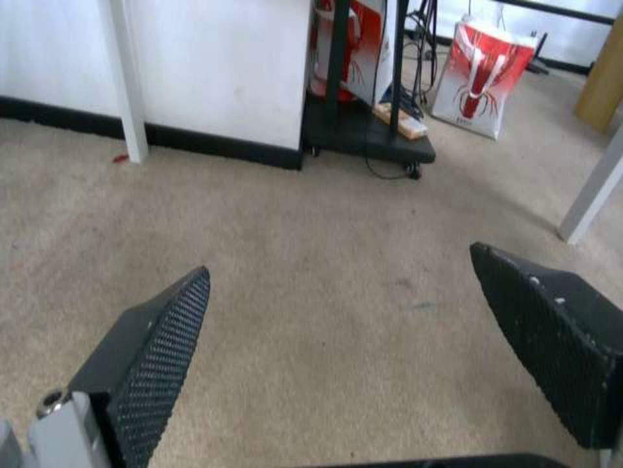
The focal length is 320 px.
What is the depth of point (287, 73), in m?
0.796
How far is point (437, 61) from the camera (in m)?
2.191
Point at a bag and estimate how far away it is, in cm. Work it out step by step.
Position in the image: (487, 60)
Edges: (445, 65), (512, 87)
Size in the image = sqrt((512 - 445)^2 + (87 - 65)^2) = 71 px
True size: about 26.4 cm
Depth = focal length * true size / size in the image = 320 * 26.4 / 71 = 119.0 cm
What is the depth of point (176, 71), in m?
0.799
